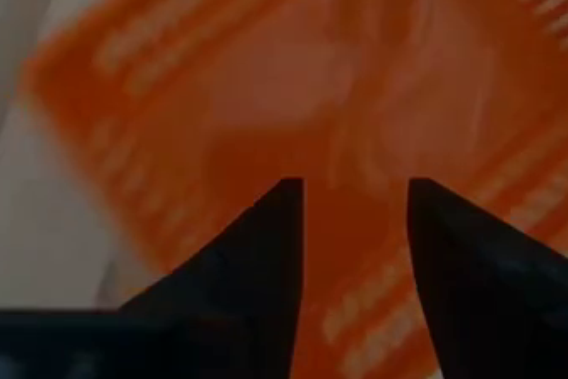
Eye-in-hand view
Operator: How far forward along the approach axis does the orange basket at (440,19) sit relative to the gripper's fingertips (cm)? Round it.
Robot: 10 cm
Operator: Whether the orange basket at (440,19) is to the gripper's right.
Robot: yep
